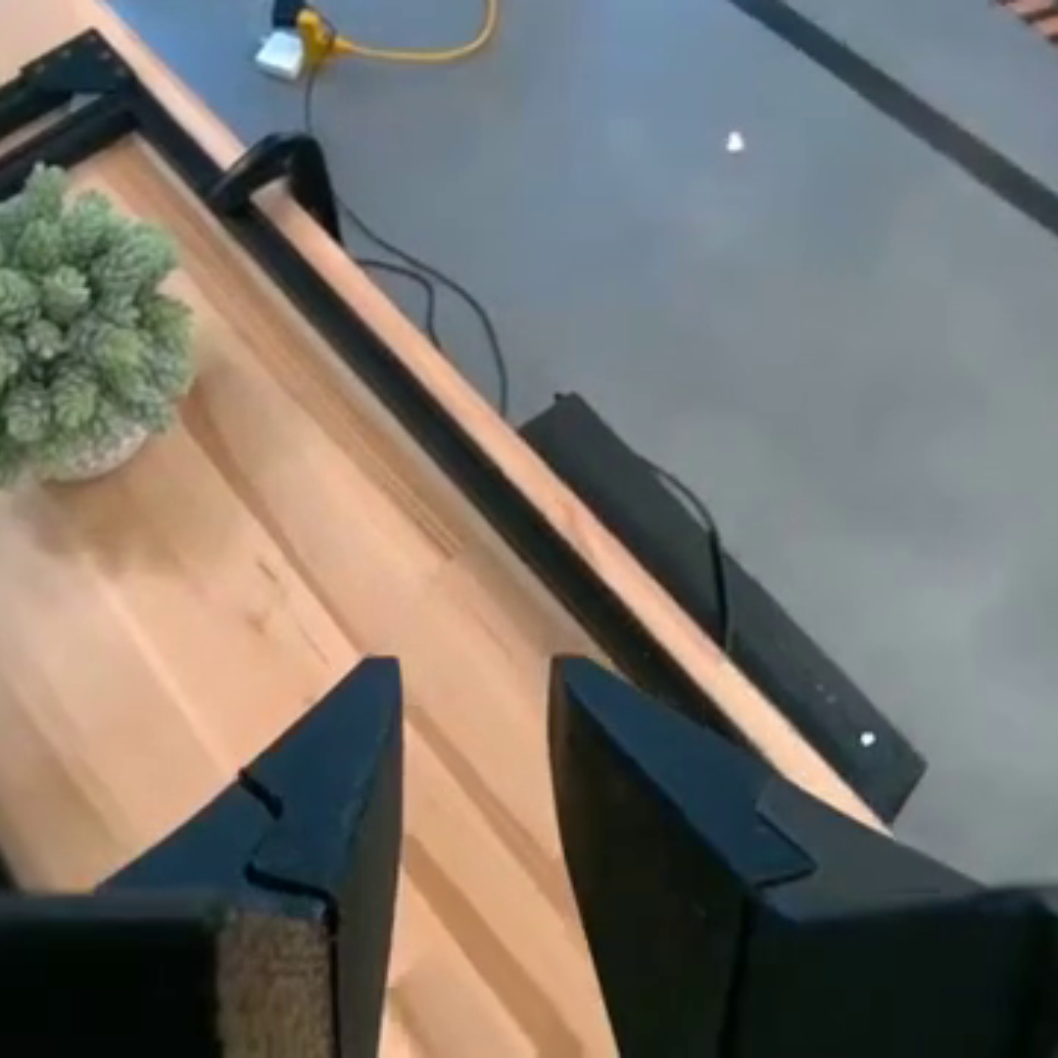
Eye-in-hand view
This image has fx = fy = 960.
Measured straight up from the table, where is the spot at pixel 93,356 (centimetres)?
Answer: roughly 10.5 cm
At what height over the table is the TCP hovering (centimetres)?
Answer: roughly 36.0 cm
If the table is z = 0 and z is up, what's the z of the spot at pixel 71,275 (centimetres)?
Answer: roughly 12.6 cm
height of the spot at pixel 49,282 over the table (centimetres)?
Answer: roughly 12.7 cm
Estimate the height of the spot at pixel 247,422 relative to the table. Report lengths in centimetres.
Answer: roughly 0.0 cm
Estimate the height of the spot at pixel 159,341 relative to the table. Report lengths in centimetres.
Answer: roughly 7.8 cm
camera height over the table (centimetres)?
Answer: roughly 46.9 cm
